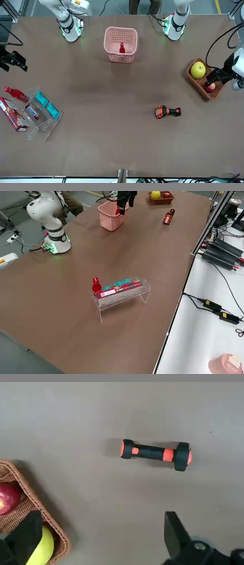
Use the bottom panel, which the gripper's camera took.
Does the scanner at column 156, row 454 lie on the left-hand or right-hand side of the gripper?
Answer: Right.
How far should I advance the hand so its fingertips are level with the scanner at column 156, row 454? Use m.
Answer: 0.357 meters.
